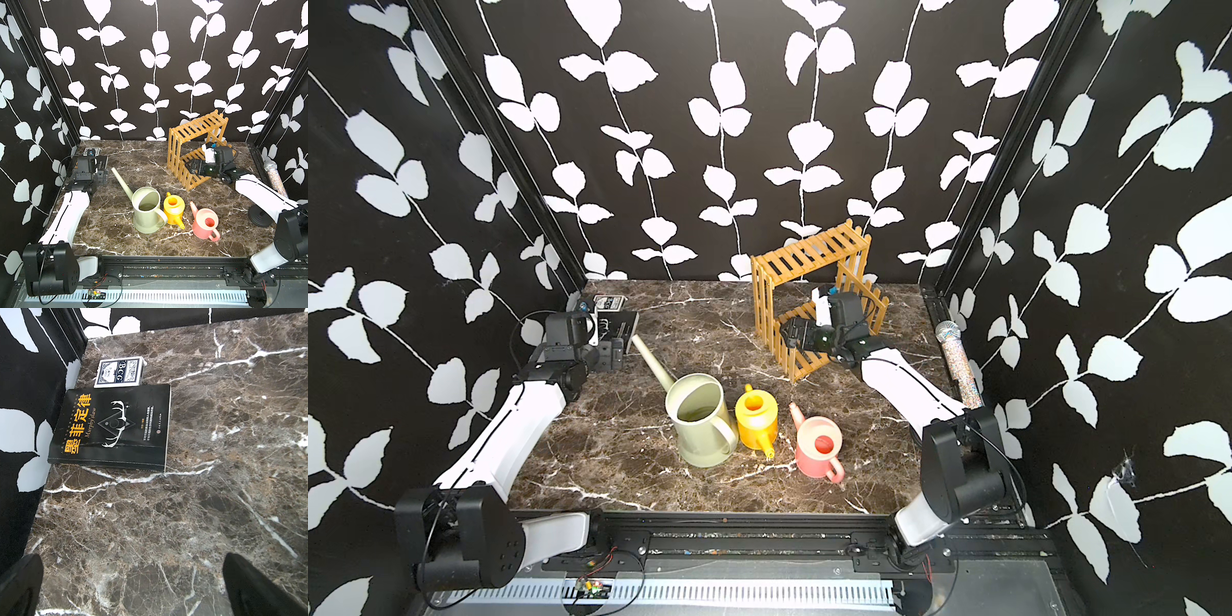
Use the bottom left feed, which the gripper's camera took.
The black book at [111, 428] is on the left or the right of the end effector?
left
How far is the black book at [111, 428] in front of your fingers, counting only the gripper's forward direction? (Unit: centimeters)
approx. 24.9 cm
